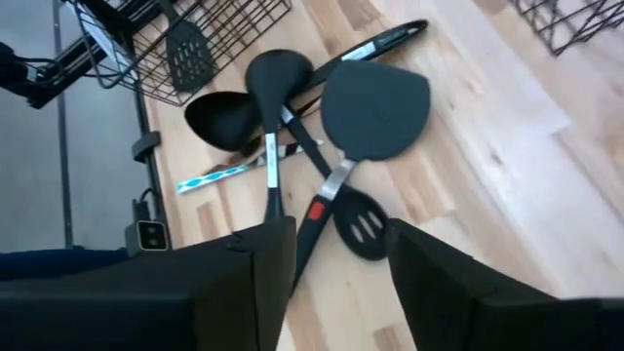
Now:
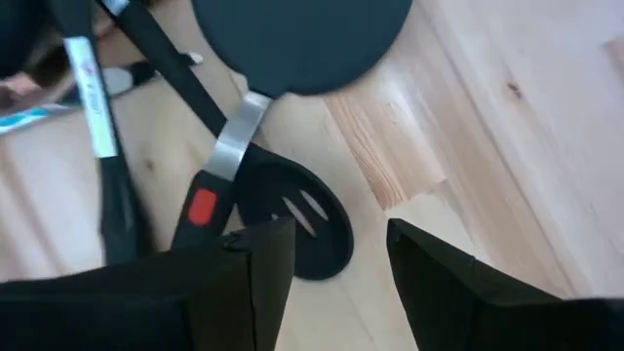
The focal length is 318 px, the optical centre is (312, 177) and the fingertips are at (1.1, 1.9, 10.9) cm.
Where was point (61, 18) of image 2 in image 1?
[266, 125]
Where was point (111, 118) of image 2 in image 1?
[277, 169]
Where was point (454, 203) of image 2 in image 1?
[460, 223]
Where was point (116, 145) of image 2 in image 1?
[277, 182]
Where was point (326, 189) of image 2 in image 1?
[381, 210]
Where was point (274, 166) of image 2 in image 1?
[354, 195]
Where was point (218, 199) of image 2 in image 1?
[324, 208]
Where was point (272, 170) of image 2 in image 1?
[353, 198]
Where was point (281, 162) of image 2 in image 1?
[358, 193]
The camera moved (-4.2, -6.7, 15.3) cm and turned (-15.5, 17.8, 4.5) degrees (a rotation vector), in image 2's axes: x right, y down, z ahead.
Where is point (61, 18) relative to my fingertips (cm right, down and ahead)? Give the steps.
Same point in image 1: (266, 125)
Lens distortion: small
Corrected for the turn = (266, 125) rotated by (15.5, -17.8, -4.5) degrees = (137, 27)
Disparity in x = 137 - 61 = 76 px
Pixels from centre = 137 - 312 = -175 px
Depth = (focal length * move right - pixels from centre * move ahead) / disparity = (318 * (-4.2) - (-175) * 15.3) / 76 = (-1335.6 - (-2677.5)) / 76 = 1341.9 / 76 = 17.7 cm
Right of the camera ~ -14.2 cm
Down from the camera ~ -9.1 cm
Offset = (right, down, depth) - fingertips = (-14.2, -9.1, 17.7) - (1.1, 1.9, 10.9) = (-15.3, -11.0, 6.8) cm
Between the fingers? no
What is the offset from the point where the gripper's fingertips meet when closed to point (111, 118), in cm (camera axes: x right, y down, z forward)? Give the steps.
Same point in image 1: (277, 169)
Lens distortion: small
Corrected for the turn = (277, 169) rotated by (15.5, -17.8, -4.5) degrees = (161, 82)
Disparity in x = 161 - 111 = 50 px
Pixels from centre = 161 - 312 = -151 px
Depth = (focal length * move right - pixels from centre * move ahead) / disparity = (318 * (-4.2) - (-151) * 15.3) / 50 = (-1335.6 - (-2310.3)) / 50 = 974.7 / 50 = 19.5 cm
Right of the camera ~ -12.5 cm
Down from the camera ~ -3.7 cm
Offset = (right, down, depth) - fingertips = (-12.5, -3.7, 19.5) - (1.1, 1.9, 10.9) = (-13.6, -5.6, 8.6) cm
Between the fingers? no
